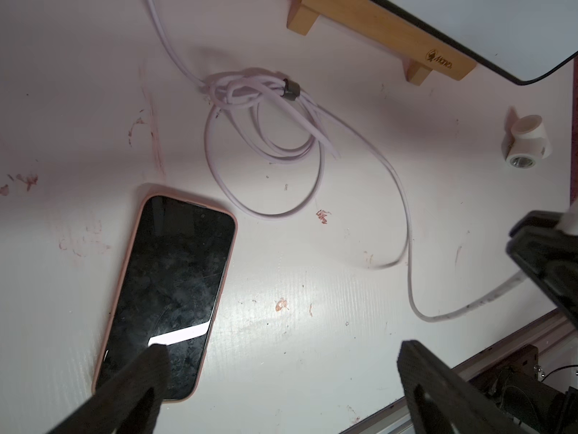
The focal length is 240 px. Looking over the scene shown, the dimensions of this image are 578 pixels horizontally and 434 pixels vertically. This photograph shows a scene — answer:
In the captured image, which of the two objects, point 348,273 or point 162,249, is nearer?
point 162,249

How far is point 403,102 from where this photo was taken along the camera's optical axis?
29.3 cm

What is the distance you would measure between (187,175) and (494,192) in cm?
44.3

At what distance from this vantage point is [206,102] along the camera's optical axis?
0.201 m

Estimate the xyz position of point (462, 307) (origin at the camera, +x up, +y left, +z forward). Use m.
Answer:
(-0.126, -0.256, 0.366)

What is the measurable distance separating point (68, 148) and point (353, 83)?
10.18 inches

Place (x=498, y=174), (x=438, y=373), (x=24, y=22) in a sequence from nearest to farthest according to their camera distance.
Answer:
(x=438, y=373) < (x=24, y=22) < (x=498, y=174)

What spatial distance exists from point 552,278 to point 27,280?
0.973 ft

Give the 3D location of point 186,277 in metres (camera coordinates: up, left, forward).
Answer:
(-0.046, 0.082, 0.193)

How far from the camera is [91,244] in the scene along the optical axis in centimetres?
17.4

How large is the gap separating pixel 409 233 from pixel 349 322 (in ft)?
0.421

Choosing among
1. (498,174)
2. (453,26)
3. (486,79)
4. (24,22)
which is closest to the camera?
(24,22)

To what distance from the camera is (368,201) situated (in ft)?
0.918

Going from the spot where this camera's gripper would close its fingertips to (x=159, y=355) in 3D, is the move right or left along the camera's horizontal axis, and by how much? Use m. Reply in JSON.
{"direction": "left", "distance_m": 0.046}

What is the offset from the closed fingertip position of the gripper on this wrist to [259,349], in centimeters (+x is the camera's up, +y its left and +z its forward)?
(-6.9, 2.6, 13.8)

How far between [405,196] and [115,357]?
0.324 m

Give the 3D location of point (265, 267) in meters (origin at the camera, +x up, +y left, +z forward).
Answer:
(-0.045, 0.022, 0.231)

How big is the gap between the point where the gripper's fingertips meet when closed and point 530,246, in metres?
0.116

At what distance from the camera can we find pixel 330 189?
0.258m

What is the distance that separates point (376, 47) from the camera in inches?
10.74

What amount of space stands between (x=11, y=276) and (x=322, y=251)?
0.241 m

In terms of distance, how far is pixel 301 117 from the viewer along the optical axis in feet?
0.783

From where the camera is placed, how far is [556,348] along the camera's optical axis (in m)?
0.498

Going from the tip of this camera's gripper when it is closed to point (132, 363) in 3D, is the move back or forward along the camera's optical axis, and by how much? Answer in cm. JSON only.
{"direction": "back", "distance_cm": 1.7}

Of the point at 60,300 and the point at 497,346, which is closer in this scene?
the point at 60,300

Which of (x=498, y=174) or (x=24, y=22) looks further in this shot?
(x=498, y=174)

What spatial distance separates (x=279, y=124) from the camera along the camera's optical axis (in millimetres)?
229
